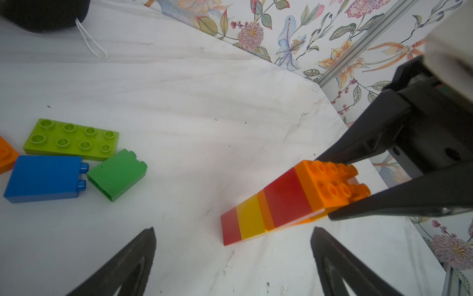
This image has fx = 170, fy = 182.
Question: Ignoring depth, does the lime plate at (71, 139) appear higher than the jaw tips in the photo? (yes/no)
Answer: Yes

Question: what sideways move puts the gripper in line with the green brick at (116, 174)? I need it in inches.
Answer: 4.5 left

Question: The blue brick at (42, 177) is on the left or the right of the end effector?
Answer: left

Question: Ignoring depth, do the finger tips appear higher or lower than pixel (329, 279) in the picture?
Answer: Higher

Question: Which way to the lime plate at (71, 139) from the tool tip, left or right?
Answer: left

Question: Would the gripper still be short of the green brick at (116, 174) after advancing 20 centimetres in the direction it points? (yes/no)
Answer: No

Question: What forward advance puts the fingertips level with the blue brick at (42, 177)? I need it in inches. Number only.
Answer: 1.7

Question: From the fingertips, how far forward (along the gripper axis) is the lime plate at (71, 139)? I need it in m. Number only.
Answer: 0.082

